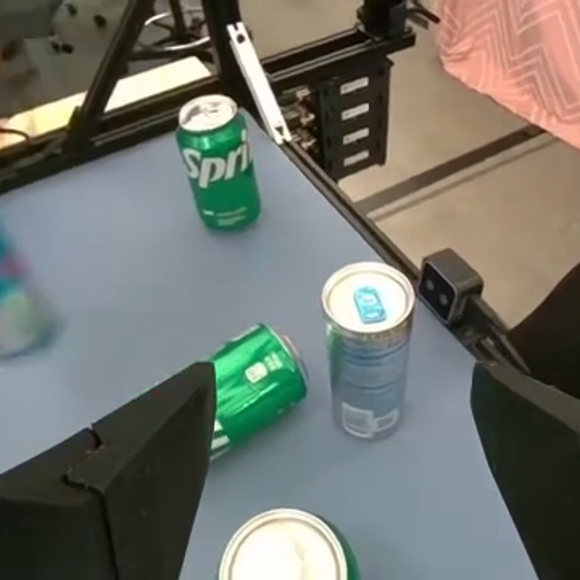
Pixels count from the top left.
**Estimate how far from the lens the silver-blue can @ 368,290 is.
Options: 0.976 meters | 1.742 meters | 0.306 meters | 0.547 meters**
0.306 meters

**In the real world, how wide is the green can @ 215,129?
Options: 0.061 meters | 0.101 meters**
0.061 meters

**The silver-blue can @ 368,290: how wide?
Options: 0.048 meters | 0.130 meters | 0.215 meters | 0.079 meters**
0.048 meters

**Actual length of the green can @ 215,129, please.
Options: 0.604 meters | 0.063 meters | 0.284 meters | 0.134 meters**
0.134 meters

